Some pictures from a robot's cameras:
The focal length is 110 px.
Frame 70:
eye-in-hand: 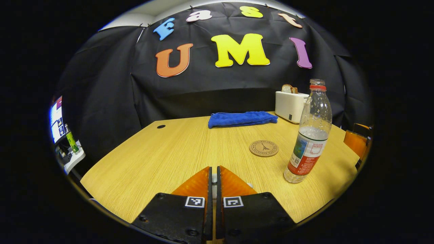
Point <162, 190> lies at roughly 16.2 centimetres from the camera.
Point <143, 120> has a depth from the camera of 73.5 centimetres.
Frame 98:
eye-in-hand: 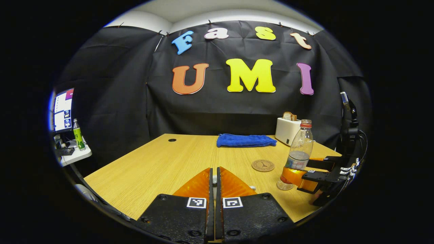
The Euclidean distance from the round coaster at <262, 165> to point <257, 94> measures 51.5 centimetres.
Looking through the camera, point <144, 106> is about 75.6 centimetres away.
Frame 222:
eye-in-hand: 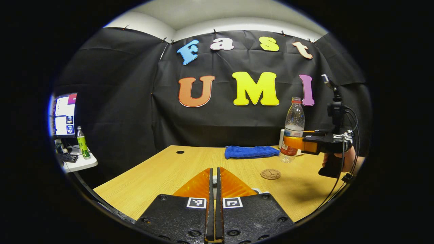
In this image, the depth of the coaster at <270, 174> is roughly 35.9 centimetres.
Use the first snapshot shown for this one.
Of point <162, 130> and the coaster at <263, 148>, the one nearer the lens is the coaster at <263, 148>.
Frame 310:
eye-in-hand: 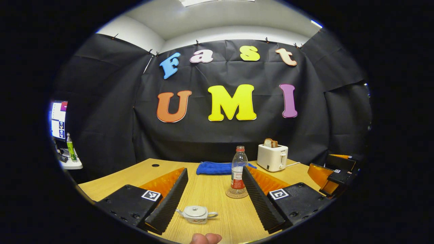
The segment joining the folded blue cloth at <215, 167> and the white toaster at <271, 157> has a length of 32.3 centimetres.
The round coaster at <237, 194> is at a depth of 32.1 centimetres.
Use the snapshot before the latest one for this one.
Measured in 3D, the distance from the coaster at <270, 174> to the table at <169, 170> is 42.0 centimetres.
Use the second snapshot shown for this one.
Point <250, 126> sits 70.4 centimetres from the camera.
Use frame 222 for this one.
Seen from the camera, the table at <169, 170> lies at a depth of 38.6 centimetres.
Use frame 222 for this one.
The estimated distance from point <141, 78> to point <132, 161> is 75.8 centimetres.
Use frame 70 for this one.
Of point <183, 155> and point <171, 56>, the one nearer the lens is point <183, 155>.
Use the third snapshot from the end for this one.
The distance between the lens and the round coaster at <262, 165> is 35.0 centimetres.
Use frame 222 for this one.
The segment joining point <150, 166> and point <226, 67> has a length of 89.6 centimetres.
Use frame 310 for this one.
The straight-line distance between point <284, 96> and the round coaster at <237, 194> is 80.1 centimetres.
